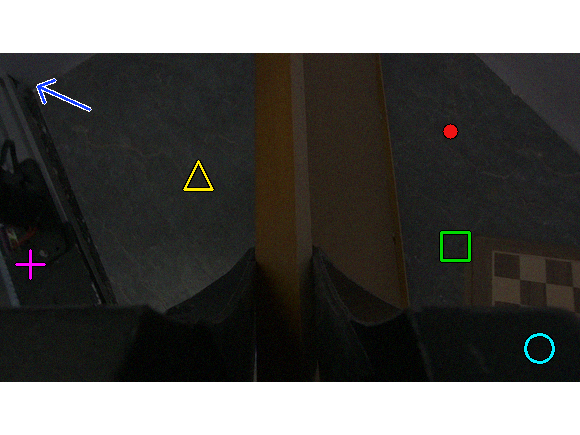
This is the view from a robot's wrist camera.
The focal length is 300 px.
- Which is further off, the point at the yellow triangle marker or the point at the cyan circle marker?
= point at the yellow triangle marker
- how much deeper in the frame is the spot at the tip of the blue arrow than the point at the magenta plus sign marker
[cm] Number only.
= 11.4
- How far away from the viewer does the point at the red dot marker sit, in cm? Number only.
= 45.9
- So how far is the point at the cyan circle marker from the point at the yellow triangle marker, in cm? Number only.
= 49.6
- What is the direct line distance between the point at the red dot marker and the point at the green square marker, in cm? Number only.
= 18.3
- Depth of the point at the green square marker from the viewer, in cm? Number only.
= 41.6
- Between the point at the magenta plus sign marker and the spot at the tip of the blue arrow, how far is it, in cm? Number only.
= 36.6
